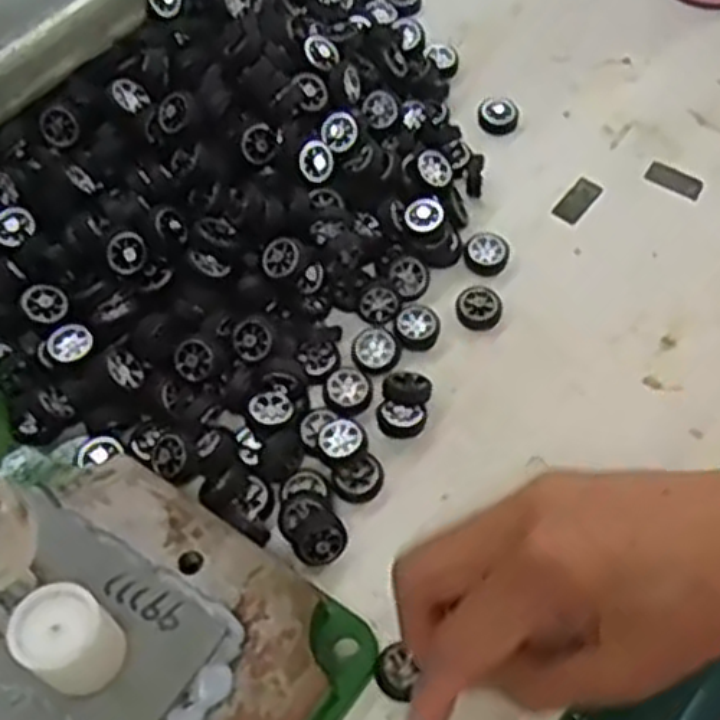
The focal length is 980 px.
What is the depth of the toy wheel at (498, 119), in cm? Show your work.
Edge pixels: (477, 116), (519, 116)
True span ~ 2.1 cm
Span in the image = 519 - 477 = 42 px
Depth = focal length * true span / span in the image = 980 * 2.1 / 42 = 49.0 cm
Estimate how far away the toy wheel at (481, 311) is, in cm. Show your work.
Edge pixels: (455, 308), (502, 308)
True span ~ 2.1 cm
Span in the image = 502 - 455 = 47 px
Depth = focal length * true span / span in the image = 980 * 2.1 / 47 = 43.8 cm
